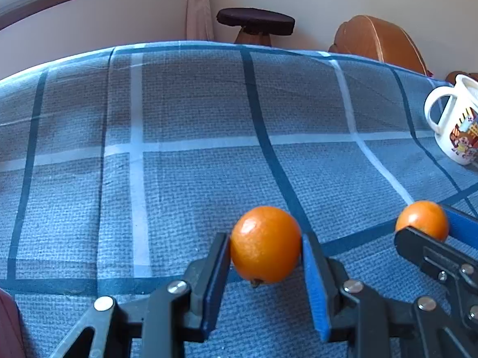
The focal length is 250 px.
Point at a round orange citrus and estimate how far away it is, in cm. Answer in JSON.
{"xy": [266, 239], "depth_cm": 11.2}
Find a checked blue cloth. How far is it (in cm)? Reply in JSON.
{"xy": [96, 172], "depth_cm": 15.5}
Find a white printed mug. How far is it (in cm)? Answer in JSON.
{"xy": [473, 117], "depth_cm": 21.8}
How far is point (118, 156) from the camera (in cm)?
16.5
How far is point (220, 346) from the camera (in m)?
0.102
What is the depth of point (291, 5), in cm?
183.8
